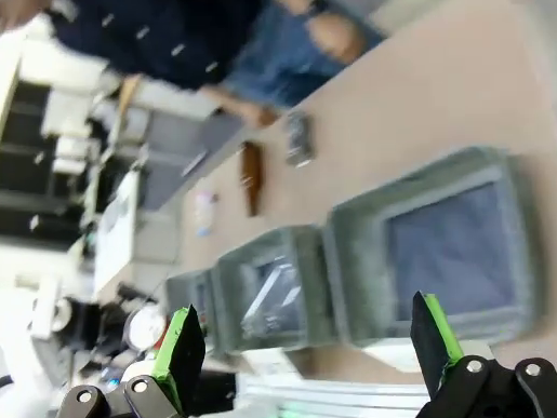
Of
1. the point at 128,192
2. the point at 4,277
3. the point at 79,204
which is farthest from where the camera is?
the point at 79,204

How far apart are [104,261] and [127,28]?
207.0 centimetres

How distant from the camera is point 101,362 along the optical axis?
474 millimetres

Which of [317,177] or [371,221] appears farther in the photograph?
[317,177]

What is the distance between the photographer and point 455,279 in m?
0.50

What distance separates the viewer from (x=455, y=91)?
0.55m

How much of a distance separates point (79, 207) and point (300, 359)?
5710 mm

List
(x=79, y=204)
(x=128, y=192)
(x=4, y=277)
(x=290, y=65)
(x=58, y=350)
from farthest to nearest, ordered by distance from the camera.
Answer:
(x=79, y=204)
(x=4, y=277)
(x=128, y=192)
(x=290, y=65)
(x=58, y=350)

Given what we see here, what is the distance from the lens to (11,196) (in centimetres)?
496.1

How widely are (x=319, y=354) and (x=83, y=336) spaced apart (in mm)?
443

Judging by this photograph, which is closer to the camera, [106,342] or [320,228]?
[106,342]

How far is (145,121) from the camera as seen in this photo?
4.83m

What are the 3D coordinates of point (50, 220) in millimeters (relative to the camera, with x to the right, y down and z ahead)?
(-3399, 157, 5187)

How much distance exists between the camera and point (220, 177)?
1.18 m

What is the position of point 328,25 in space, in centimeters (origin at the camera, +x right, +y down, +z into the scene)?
(11.3, -42.8, 84.4)

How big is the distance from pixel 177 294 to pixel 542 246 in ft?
3.18

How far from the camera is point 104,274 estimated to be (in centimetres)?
248.2

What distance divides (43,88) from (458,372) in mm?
7165

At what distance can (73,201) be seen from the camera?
548.6 centimetres

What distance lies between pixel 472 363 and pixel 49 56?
20.910 feet

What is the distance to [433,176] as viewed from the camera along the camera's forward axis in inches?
19.06

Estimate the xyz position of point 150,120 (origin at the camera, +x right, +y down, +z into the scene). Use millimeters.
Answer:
(-1741, -1211, 5093)

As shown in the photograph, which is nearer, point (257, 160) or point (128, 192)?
point (257, 160)
